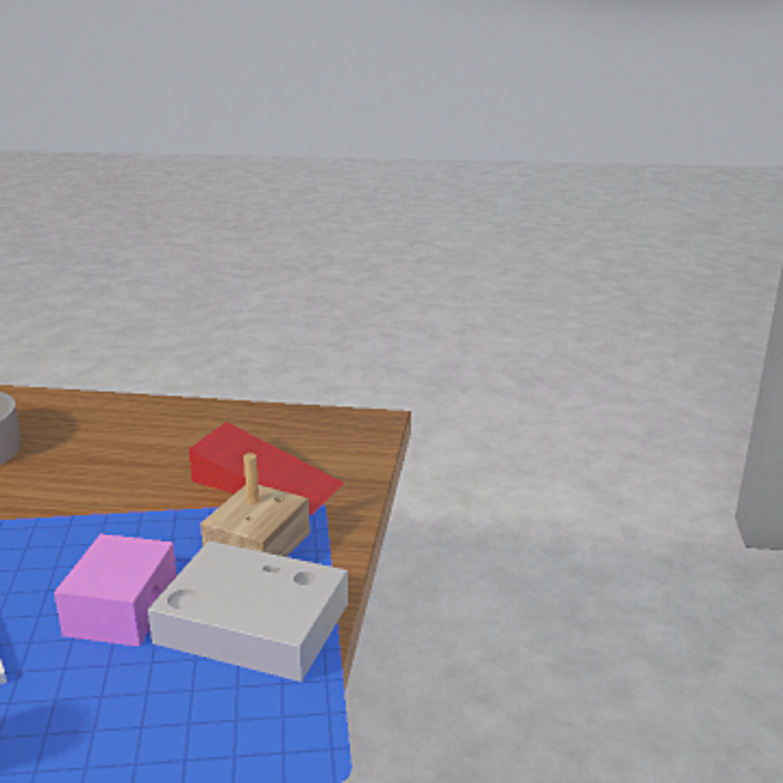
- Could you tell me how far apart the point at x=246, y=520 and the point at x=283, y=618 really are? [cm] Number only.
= 12.0
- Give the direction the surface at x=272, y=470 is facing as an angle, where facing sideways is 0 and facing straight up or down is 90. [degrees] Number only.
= 75
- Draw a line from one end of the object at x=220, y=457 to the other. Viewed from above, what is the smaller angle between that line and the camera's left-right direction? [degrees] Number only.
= 26
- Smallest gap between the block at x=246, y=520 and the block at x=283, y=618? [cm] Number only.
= 0.7
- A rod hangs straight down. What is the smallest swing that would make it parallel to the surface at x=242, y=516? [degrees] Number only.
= 90
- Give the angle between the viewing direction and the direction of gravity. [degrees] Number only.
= 64
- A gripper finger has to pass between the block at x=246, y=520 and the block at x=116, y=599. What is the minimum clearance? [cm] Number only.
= 3.6
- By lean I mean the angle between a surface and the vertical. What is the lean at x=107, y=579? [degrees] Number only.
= 90
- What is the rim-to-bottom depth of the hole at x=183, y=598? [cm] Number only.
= 0.5
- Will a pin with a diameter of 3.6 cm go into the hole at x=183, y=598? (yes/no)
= No
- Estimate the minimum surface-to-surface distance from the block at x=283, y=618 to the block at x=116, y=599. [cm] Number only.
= 0.8
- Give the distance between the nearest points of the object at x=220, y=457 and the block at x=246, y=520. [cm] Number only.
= 2.4
